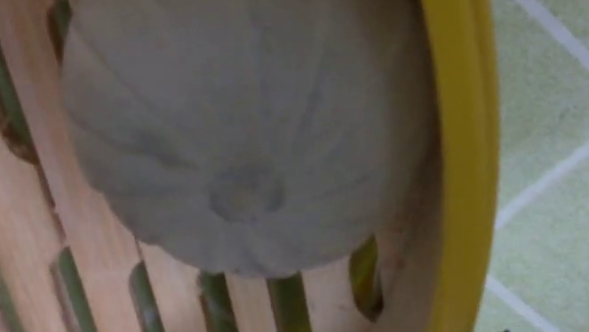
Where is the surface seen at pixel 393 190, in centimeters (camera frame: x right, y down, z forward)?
(1.3, 0.3, 10.1)

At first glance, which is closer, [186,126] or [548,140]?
[186,126]

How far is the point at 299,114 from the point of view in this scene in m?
0.092

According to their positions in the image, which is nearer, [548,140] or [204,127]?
[204,127]

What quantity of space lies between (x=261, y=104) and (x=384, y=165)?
0.68 inches

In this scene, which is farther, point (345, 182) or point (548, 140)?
point (548, 140)

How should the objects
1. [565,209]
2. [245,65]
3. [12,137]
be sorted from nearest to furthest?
[245,65] → [12,137] → [565,209]

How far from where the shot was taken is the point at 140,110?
9.6 cm

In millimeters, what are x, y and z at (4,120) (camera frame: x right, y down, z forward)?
(-51, -8, 144)

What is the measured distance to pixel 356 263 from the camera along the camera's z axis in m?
0.150

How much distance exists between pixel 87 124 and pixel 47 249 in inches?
2.35

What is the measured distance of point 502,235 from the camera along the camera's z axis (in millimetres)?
169

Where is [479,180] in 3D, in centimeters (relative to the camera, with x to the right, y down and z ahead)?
(2.2, 0.2, 9.6)

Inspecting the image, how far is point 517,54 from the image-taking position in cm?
15.2

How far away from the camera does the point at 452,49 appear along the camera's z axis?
89 millimetres

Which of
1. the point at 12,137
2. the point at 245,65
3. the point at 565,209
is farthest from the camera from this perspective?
the point at 565,209

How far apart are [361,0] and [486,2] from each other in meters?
0.014

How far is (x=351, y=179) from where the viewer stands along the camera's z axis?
97 mm

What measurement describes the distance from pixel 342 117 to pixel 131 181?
0.028 m

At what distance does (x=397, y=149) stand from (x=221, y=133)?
22mm

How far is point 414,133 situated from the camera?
0.098 metres

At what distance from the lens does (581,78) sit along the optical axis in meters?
0.153
